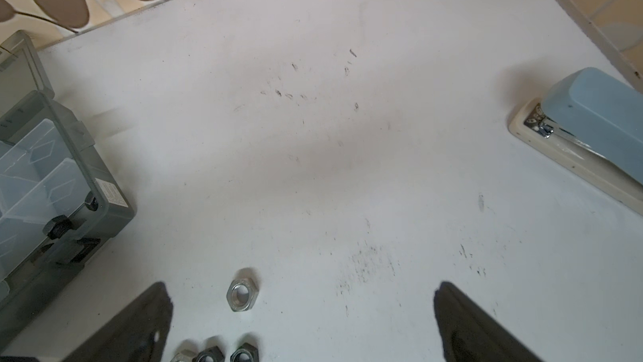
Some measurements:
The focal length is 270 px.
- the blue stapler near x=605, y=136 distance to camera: 19.0 cm
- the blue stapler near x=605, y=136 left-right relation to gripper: right
